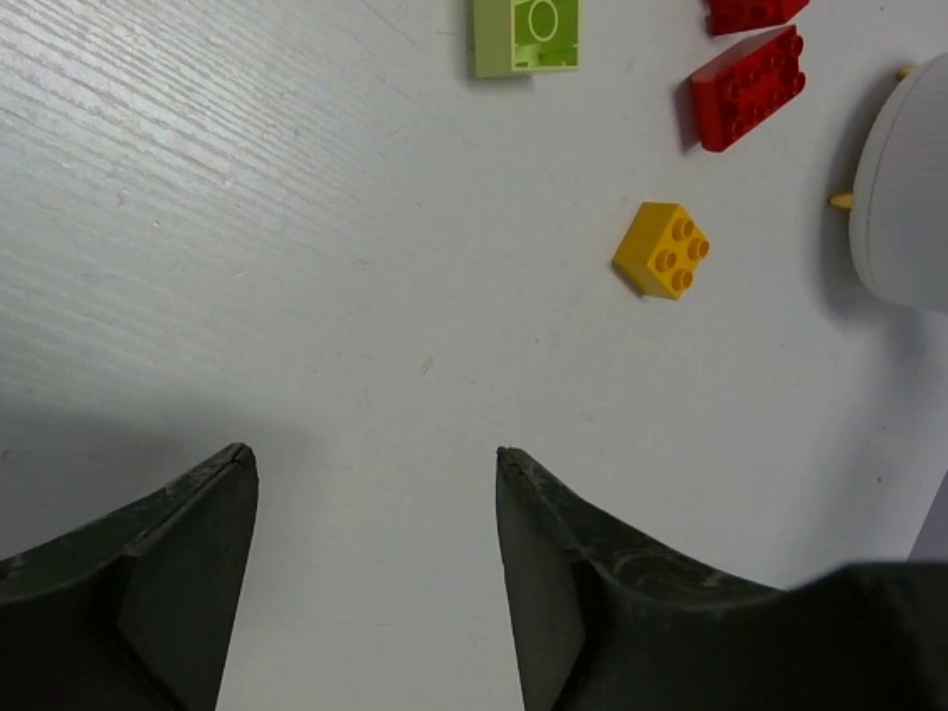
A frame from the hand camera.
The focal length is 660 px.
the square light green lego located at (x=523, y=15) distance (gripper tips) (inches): 6.3
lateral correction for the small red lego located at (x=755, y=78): right
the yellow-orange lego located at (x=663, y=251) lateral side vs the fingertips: right
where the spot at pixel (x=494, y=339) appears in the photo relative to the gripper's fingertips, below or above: above
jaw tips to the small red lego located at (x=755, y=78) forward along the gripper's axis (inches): 8.1
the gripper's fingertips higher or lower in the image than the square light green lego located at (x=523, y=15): lower
